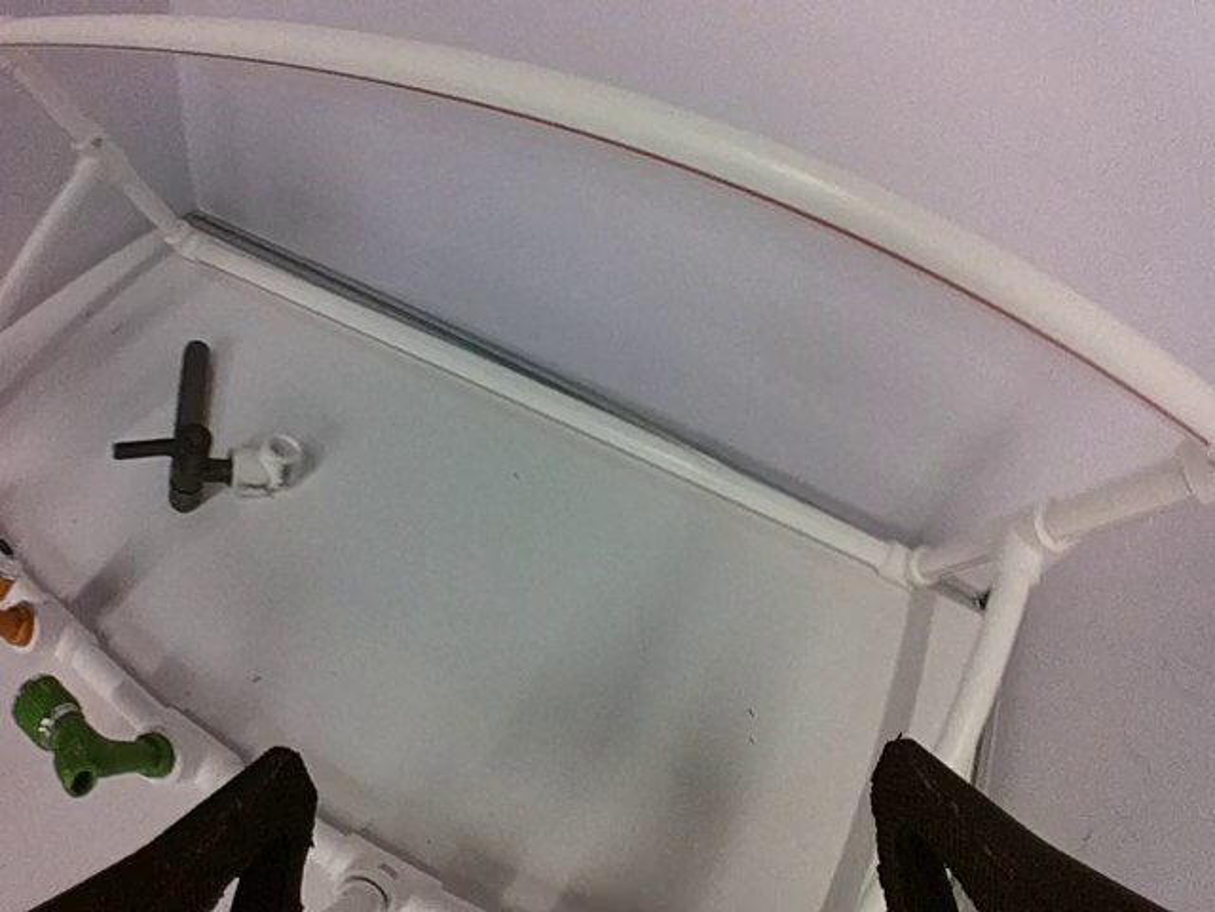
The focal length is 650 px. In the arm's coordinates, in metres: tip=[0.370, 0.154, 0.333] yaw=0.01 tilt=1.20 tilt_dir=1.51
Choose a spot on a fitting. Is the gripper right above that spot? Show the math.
Fitting: pixel (48, 713)
Spot straight below the gripper: (501, 896)
Gap right in the picture ~ -0.255 m
Gap up in the picture ~ 0.039 m
Picture right, in the arm's axes = (cos(yaw), sin(yaw)) = (cos(0.01), sin(0.01)) = (1.000, 0.010)
Picture up, in the arm's axes = (-sin(yaw), cos(yaw)) = (-0.010, 1.000)
Move = gap right * picture right + gap up * picture up = -0.255 * (1.000, 0.010) + 0.039 * (-0.010, 1.000) = (-0.255, 0.036) m
Goal = tip + move = (0.370, 0.154) + (-0.255, 0.036) = (0.115, 0.190) m
Distance to move = sqrt((-0.255)**2 + 0.036**2) = 0.258 m
Lined up (within 0.02 m)? 0.258 >= 0.02, so no
